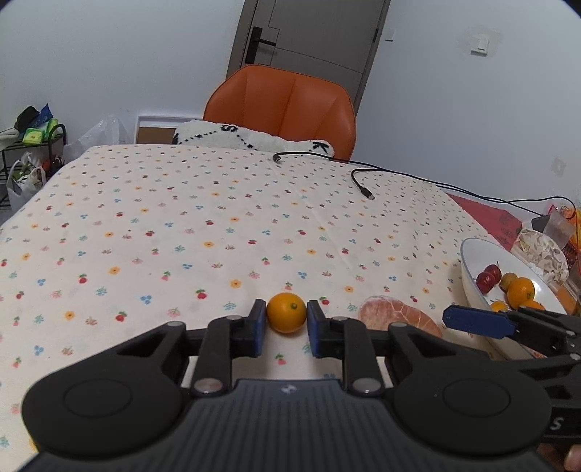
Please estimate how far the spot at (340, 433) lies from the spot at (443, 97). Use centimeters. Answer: 138.7 cm
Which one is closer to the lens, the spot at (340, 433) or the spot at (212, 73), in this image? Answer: The spot at (340, 433)
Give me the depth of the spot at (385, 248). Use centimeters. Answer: 27.9 cm
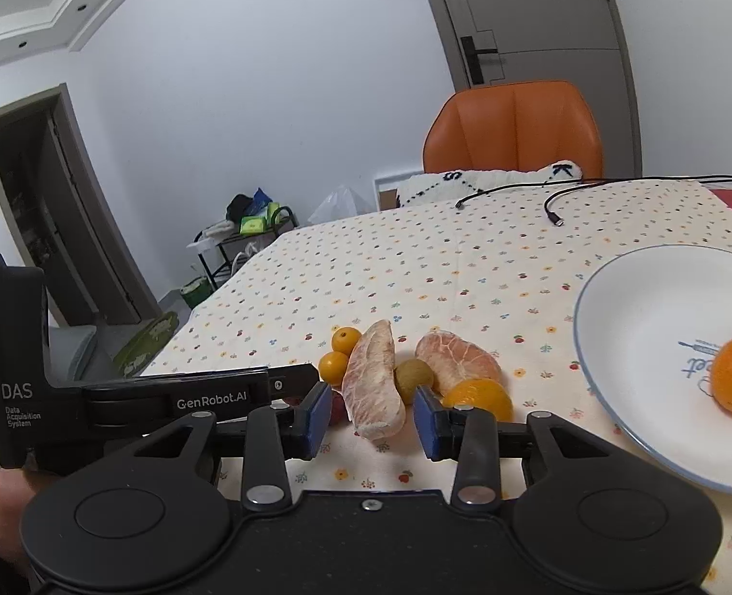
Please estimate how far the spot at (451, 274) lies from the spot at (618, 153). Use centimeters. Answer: 164.8 cm
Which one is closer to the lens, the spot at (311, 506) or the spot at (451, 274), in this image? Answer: The spot at (311, 506)
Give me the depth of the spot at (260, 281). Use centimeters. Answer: 46.8 cm
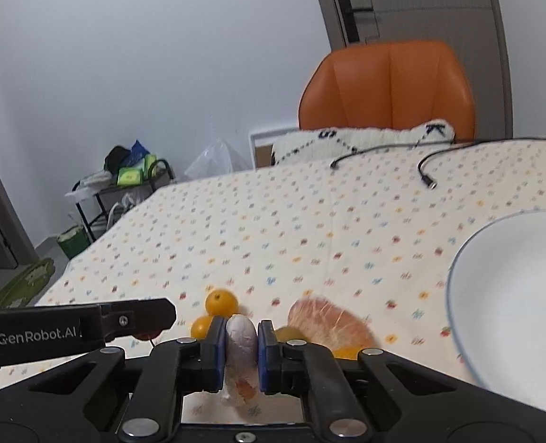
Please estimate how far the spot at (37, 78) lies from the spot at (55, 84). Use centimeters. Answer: 18.5 cm
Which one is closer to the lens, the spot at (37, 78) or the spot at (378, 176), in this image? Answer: The spot at (378, 176)
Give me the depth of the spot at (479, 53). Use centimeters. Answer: 135.5 cm
